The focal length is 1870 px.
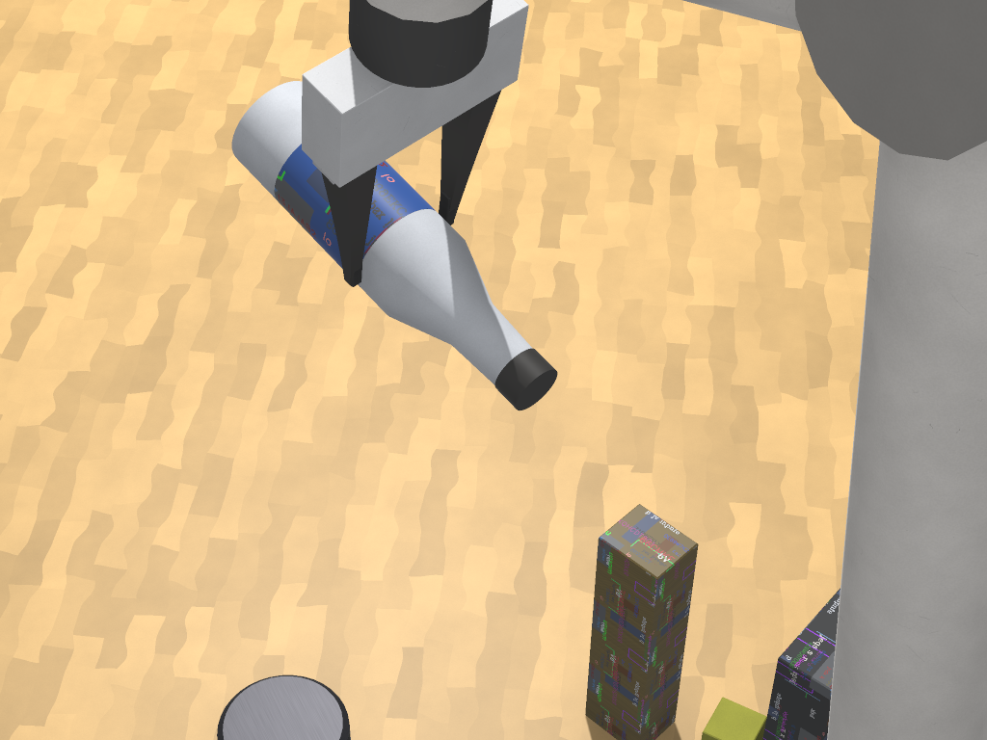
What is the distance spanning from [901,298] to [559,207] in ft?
3.22

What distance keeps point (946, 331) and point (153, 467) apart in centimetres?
86.3

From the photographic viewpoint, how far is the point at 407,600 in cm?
132.2

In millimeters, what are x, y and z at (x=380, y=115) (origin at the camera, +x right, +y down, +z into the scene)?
(-54, -122, 895)

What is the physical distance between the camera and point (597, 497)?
1.39 meters

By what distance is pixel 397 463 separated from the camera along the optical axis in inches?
55.73

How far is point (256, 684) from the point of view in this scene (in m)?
1.23

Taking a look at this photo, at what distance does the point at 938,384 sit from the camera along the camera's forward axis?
26.58 inches

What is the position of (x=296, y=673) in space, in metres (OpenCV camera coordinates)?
(-0.134, 0.207, 1.276)

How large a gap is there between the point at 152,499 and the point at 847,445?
1.729 ft

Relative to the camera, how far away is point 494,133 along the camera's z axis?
5.609 feet

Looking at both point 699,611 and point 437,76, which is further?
point 699,611

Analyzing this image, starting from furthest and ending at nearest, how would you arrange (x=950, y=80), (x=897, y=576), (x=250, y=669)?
(x=250, y=669)
(x=897, y=576)
(x=950, y=80)

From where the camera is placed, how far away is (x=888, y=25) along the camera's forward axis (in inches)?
23.11

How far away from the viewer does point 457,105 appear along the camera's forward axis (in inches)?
37.02

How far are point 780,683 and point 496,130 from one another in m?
0.75

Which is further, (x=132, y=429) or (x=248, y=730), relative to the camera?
(x=132, y=429)
